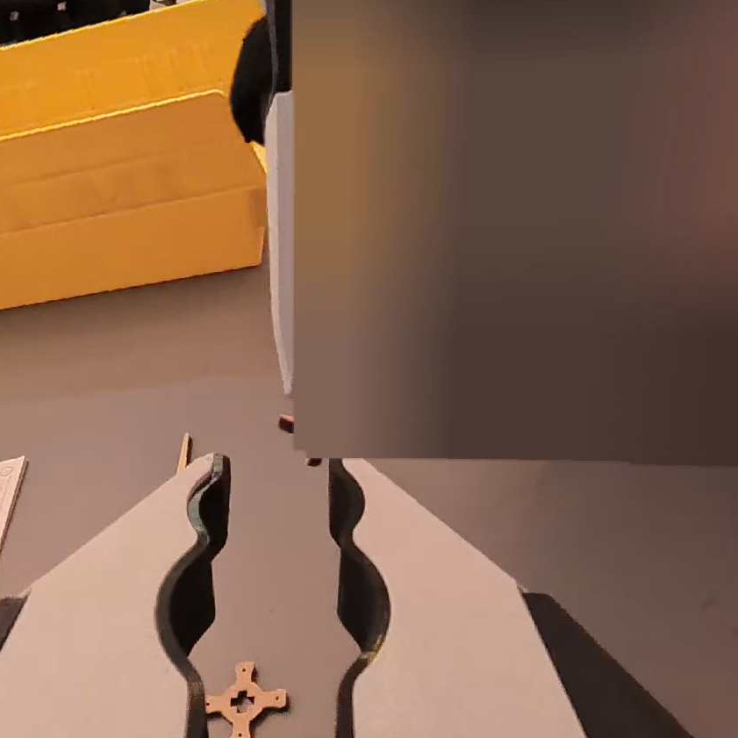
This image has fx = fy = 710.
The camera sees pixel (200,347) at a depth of 39 cm.
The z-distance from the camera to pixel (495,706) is 7 cm.
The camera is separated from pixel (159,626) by 8 cm.
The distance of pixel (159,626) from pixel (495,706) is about 4 cm.
